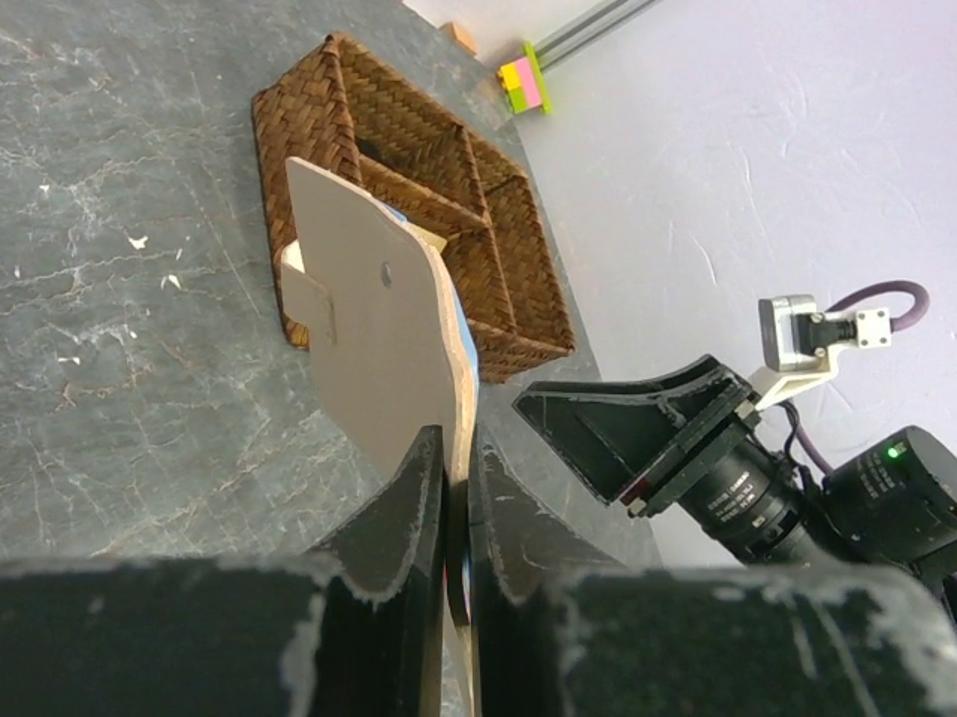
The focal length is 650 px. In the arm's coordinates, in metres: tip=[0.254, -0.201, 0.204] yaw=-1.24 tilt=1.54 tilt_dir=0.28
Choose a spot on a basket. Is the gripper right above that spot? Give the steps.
Basket: at (346, 118)
Spot straight below the gripper: (58, 595)
Error right in the image ≈ 0.032 m
Error up in the image ≈ 0.268 m
Image right, in the arm's axes = (cos(yaw), sin(yaw)) = (cos(-1.24), sin(-1.24)) = (0.325, -0.946)
Image up, in the arm's axes = (-sin(yaw), cos(yaw)) = (0.946, 0.325)
Move = error right * image right + error up * image up = 0.032 * (0.325, -0.946) + 0.268 * (0.946, 0.325) = (0.264, 0.057) m
Goal = tip + move = (0.254, -0.201) + (0.264, 0.057) = (0.518, -0.144) m
Distance to move = sqrt(0.264^2 + 0.057^2) = 0.270 m
Lined up (within 0.02 m)? 0.270 >= 0.02, so no
